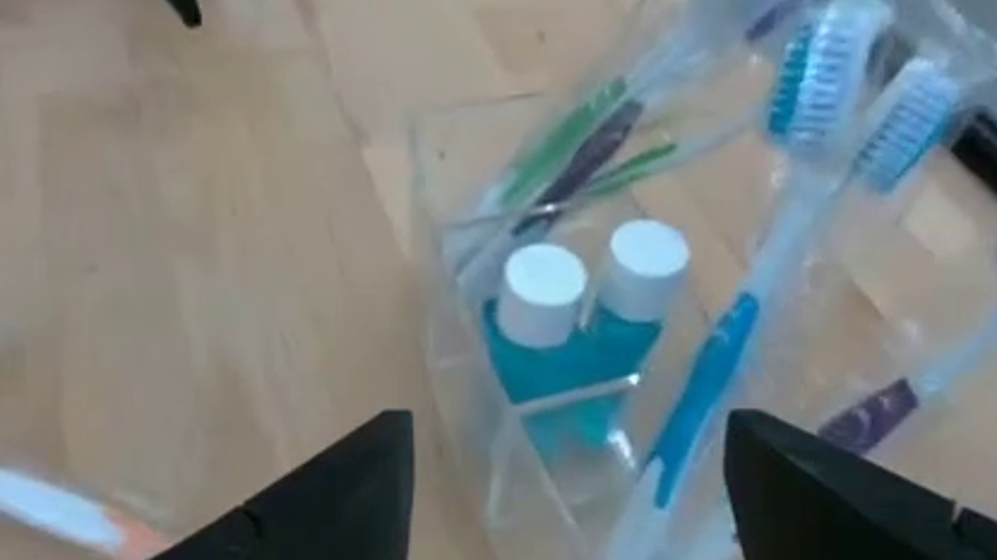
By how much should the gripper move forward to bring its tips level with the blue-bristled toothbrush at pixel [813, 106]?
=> 7.6 cm
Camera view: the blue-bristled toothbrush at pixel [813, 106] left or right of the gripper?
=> right
